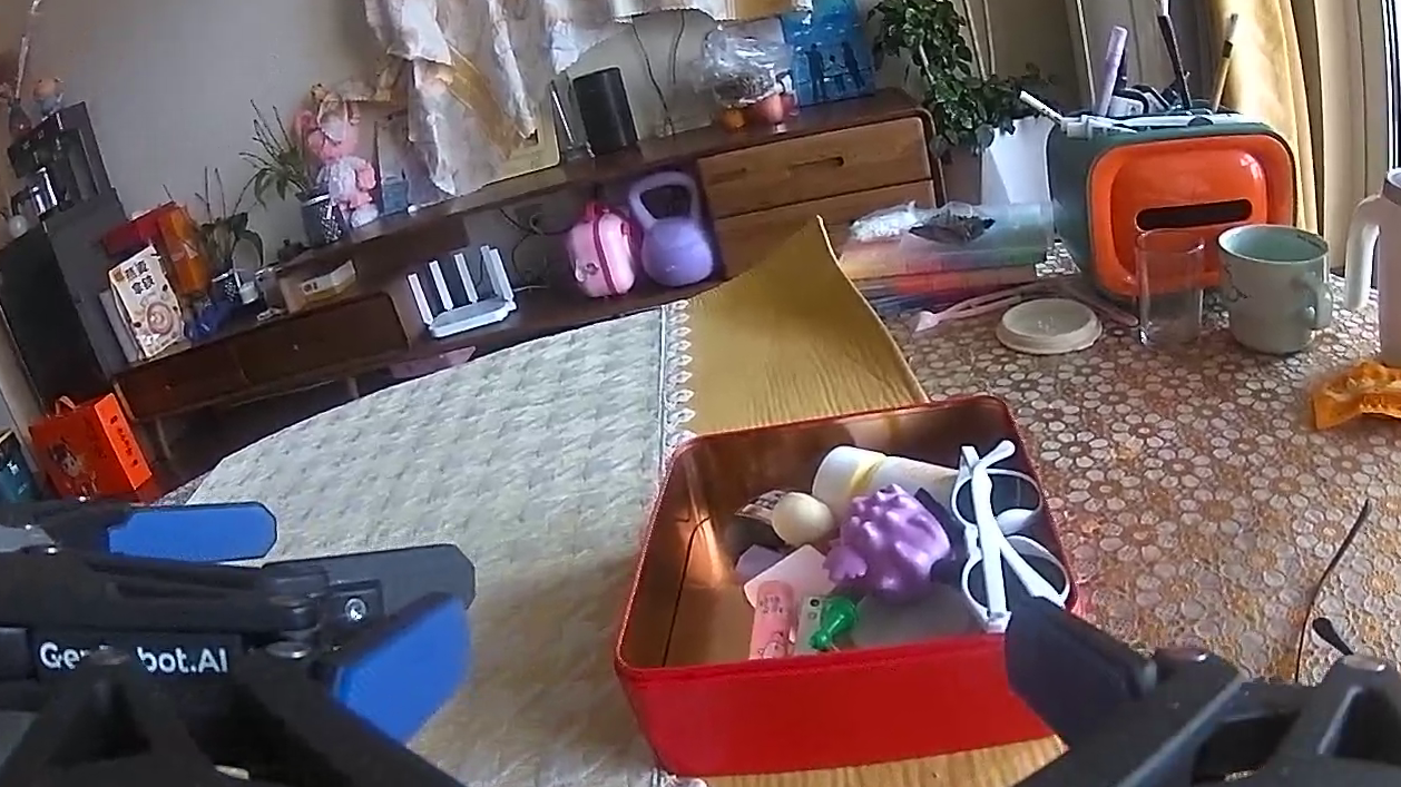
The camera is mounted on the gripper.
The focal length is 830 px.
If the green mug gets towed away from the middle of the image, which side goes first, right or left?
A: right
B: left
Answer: A
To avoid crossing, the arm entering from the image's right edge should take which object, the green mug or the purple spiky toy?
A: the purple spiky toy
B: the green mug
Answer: B
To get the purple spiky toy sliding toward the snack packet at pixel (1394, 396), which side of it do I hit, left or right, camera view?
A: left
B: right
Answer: A
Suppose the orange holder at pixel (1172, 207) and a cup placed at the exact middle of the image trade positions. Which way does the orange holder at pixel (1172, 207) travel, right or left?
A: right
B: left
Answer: B
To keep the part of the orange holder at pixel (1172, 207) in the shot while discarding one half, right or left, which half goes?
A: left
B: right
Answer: A
